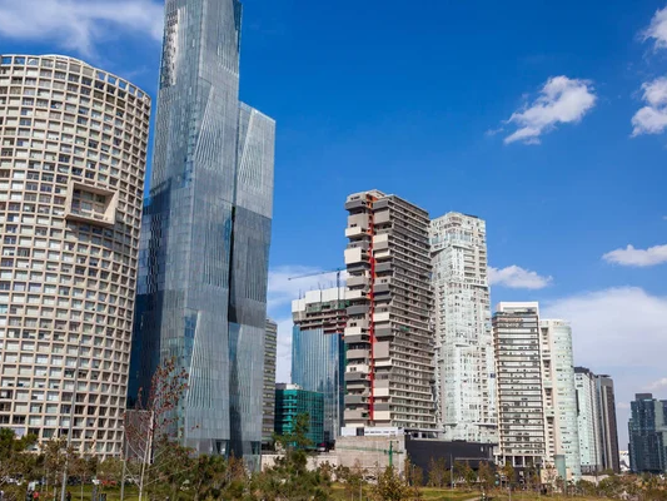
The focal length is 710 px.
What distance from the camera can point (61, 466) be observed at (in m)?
75.6

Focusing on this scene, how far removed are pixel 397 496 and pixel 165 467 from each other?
17.8 m

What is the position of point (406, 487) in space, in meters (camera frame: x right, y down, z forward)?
(5.73, 18.75, 56.29)

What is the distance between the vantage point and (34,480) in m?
77.5

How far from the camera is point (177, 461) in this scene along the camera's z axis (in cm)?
5521

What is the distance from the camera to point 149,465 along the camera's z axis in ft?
150

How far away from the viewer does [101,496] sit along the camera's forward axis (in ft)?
233

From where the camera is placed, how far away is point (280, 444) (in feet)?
211

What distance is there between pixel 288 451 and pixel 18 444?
113 ft

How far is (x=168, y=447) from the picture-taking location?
52.7 metres

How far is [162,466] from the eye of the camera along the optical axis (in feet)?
170

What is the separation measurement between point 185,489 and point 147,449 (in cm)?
1700

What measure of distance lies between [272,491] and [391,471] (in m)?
10.4

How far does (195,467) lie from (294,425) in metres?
10.9

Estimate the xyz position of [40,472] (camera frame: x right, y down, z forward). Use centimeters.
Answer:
(-3235, 2455, 7860)

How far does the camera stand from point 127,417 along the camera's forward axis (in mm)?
52551

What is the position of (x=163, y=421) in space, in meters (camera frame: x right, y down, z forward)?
(-10.95, 11.00, 45.81)
